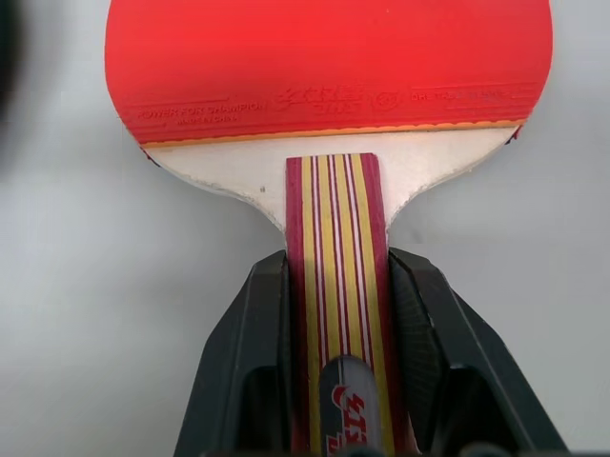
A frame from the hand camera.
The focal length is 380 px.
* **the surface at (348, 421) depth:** 0.070 metres.
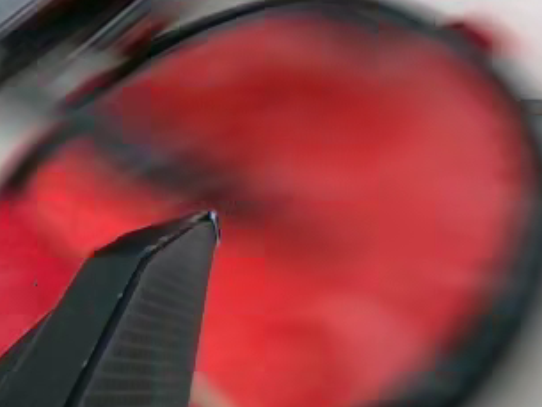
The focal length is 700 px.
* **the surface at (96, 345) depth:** 0.070 metres.
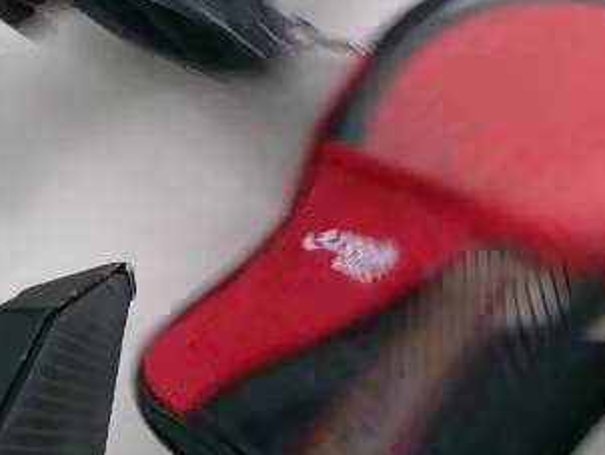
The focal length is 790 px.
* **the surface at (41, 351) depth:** 0.074 metres.
